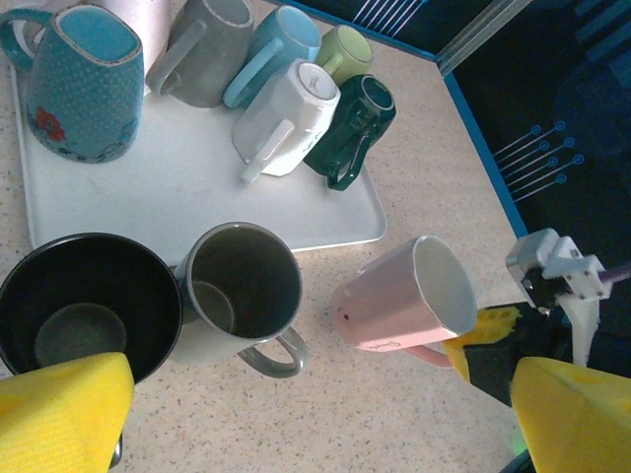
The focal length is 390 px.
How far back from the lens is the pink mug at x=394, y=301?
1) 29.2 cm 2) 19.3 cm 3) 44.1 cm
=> 1
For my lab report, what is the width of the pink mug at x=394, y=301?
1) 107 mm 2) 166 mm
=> 1
